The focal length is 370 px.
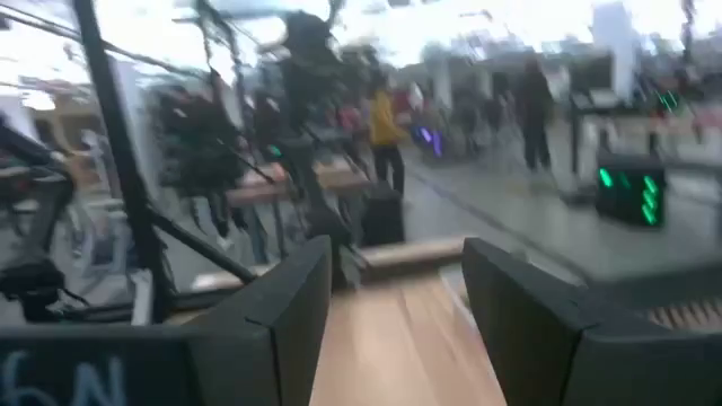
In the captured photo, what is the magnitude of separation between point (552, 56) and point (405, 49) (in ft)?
5.86

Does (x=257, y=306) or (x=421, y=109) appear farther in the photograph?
(x=421, y=109)

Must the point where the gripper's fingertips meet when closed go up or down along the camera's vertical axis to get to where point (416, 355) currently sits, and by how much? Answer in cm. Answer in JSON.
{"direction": "down", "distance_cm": 23.0}

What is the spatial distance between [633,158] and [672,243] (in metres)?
0.65

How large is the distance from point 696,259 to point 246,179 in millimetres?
2809

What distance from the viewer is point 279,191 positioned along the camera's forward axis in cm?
227.2

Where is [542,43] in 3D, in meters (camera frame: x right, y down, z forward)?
(2.214, -1.903, 4.415)

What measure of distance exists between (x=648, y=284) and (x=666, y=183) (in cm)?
84.5

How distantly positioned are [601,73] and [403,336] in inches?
135.45

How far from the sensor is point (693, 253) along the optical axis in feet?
7.10

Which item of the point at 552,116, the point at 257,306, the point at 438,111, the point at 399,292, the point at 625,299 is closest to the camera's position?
the point at 257,306

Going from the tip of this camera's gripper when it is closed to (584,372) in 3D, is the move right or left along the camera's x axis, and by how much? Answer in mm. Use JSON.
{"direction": "right", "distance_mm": 25}

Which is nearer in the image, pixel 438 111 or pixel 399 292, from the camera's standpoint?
pixel 399 292

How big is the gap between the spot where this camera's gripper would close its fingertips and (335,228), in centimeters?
68.1

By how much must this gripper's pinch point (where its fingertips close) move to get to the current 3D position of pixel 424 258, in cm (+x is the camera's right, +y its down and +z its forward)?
(14.4, 12.2, 76.7)

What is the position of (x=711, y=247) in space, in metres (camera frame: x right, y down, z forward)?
(2.137, 0.290, 2.207)

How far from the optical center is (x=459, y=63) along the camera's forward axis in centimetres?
474.3

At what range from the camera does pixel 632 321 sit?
6.3cm

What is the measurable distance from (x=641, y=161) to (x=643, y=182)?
6.81 inches

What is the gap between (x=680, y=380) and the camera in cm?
4.2

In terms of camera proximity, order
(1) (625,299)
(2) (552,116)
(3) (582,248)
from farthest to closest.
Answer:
(2) (552,116), (3) (582,248), (1) (625,299)

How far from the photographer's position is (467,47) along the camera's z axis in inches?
183.76

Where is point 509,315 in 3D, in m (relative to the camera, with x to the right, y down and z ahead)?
(0.033, 0.025, 0.080)

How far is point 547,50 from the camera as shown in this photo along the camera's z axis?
14.382 feet

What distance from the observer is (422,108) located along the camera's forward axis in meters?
4.98

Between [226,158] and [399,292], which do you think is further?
[226,158]

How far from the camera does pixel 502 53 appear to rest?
4.58 meters
